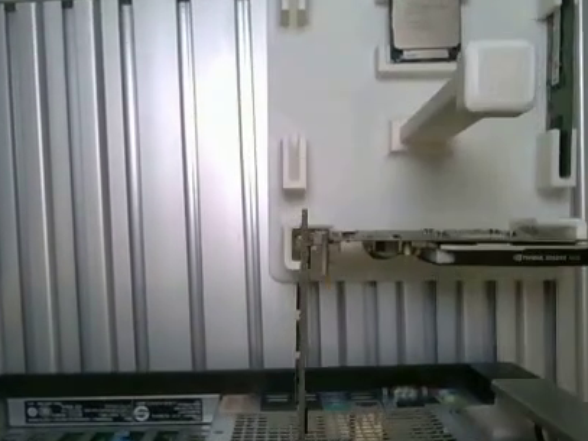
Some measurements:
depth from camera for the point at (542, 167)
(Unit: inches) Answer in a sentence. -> The point at (542, 167) is at a depth of 14.7 inches.
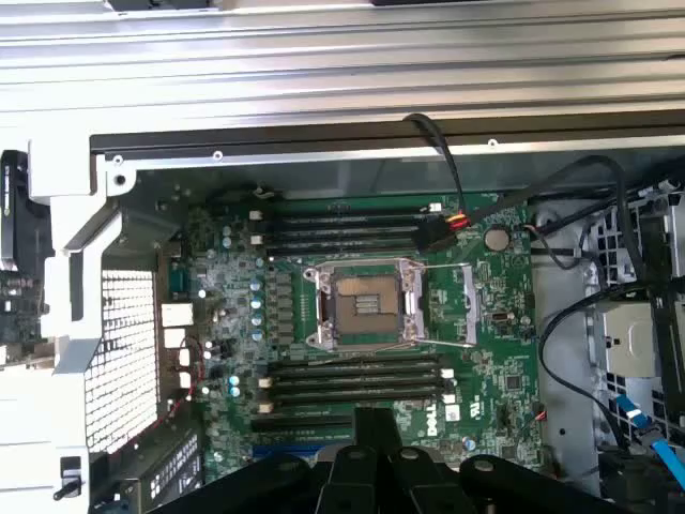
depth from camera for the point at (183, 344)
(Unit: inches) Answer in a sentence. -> The point at (183, 344) is at a depth of 13.1 inches.
